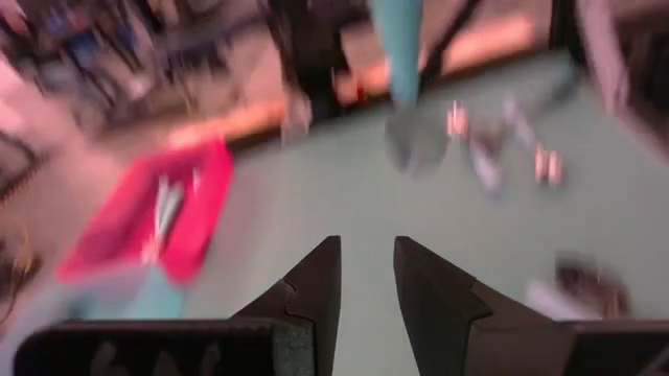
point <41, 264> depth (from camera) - 231.0 centimetres.
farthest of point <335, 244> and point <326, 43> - Point <326, 43>.
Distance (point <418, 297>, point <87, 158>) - 421.2 centimetres.
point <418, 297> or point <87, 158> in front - Point <418, 297>.
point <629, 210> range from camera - 29.6 centimetres.
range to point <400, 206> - 39.6 centimetres.
